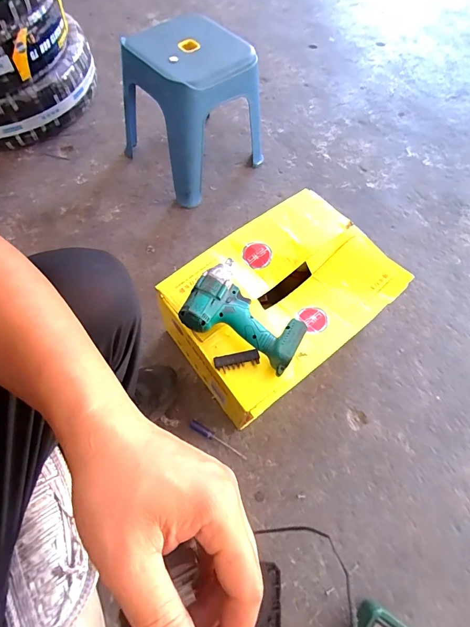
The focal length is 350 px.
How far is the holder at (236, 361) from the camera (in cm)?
57.3
